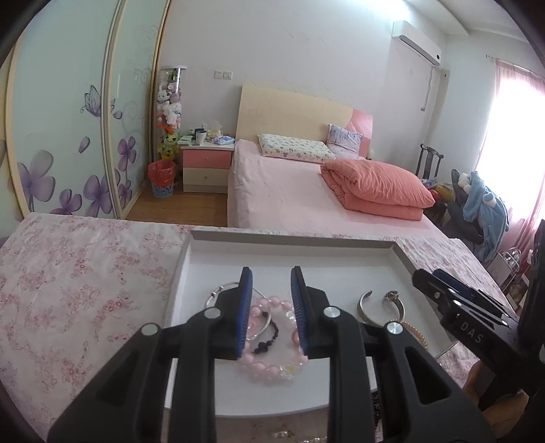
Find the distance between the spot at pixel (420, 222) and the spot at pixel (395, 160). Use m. 1.65 meters
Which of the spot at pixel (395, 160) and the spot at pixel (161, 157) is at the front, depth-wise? the spot at pixel (161, 157)
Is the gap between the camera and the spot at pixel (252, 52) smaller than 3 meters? yes
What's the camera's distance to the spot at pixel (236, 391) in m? 0.13 meters
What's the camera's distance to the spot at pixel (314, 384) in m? 0.15 meters
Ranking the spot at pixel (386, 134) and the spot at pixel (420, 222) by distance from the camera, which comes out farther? the spot at pixel (386, 134)
